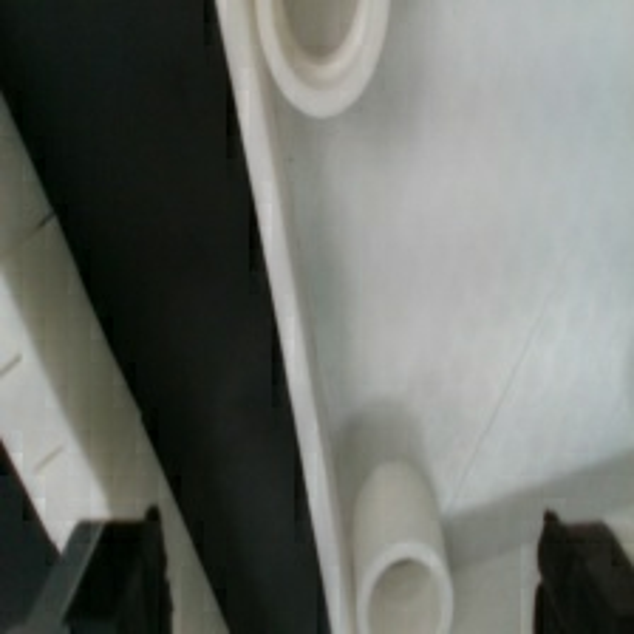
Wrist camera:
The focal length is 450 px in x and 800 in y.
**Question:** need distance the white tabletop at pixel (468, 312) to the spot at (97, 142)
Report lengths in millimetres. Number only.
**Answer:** 130

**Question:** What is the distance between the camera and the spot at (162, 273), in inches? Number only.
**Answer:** 6.2

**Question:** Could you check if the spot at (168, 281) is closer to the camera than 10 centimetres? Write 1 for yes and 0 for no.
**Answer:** 0

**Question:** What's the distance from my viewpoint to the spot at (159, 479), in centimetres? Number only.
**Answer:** 17.2

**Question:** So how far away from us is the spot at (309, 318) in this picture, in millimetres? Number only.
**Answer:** 158

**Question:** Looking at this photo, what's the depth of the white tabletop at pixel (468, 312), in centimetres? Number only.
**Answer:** 15.9

